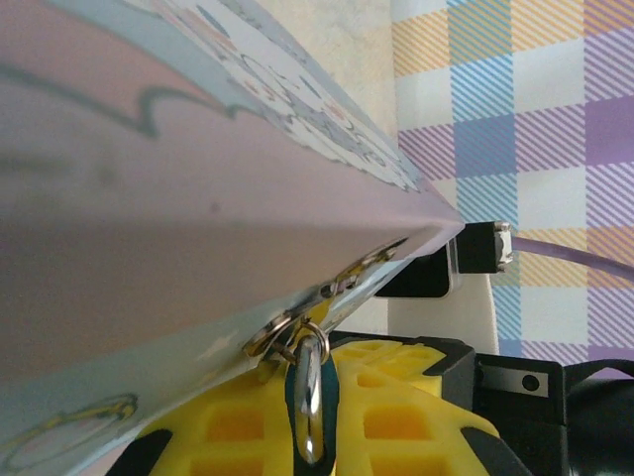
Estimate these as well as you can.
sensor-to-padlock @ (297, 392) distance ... 7.0 centimetres.
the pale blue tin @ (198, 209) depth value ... 5.3 centimetres.
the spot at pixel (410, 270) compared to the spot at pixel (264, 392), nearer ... The spot at pixel (264, 392).
